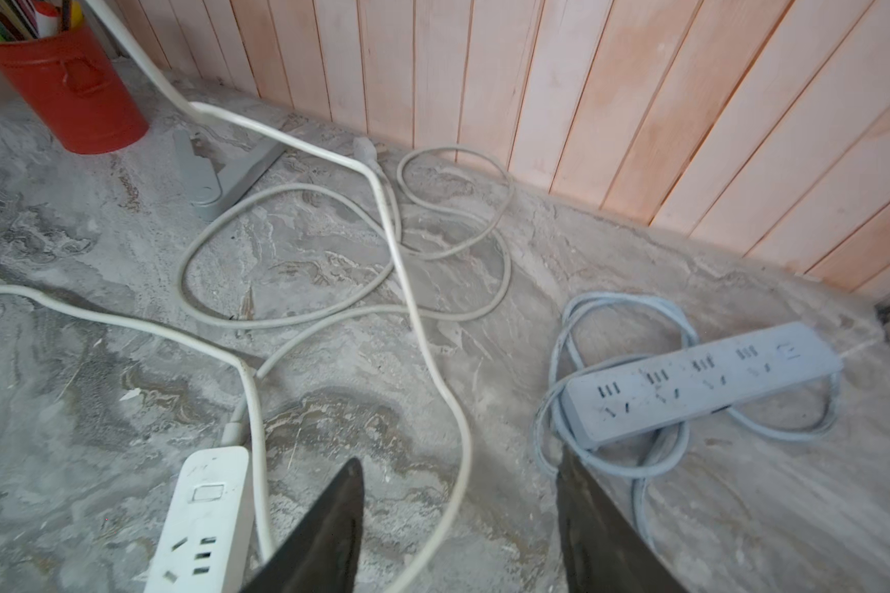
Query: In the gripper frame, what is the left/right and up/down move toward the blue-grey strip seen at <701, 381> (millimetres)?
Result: Right by 180 mm, then down by 93 mm
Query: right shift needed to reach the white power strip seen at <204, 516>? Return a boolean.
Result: False
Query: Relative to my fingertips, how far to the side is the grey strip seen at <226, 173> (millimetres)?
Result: Left by 273 mm
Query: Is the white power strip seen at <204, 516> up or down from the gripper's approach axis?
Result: Down
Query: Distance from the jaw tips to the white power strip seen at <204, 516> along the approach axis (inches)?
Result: Around 2.4 in
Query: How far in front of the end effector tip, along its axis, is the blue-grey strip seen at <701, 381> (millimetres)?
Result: Around 141 mm
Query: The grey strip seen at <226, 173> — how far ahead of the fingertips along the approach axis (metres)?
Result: Around 0.337 m
